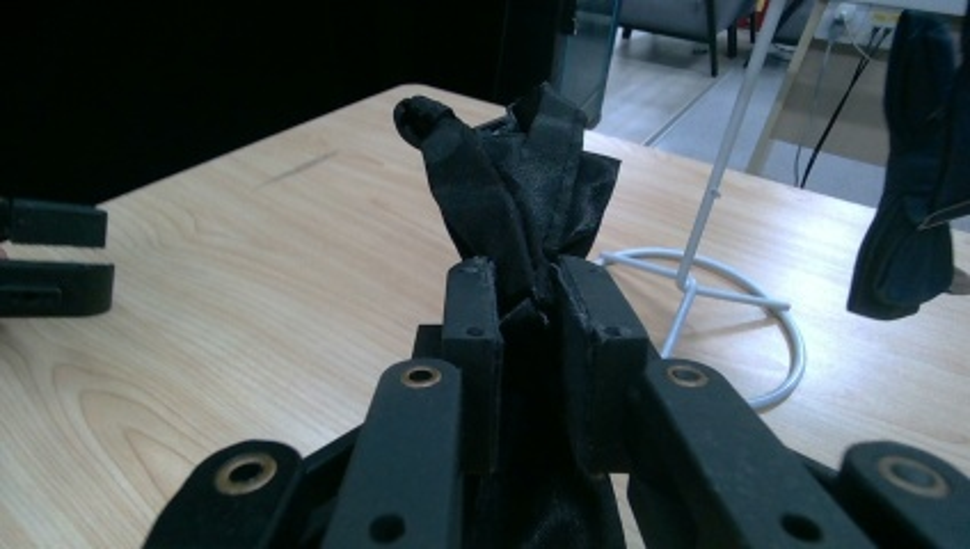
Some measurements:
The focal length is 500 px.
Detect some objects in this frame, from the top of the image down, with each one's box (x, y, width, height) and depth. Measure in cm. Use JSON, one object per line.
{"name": "white wire stand", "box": [599, 2, 206, 407], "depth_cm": 34.9}
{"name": "dark blue fabric item", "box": [846, 11, 110, 309], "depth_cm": 18.8}

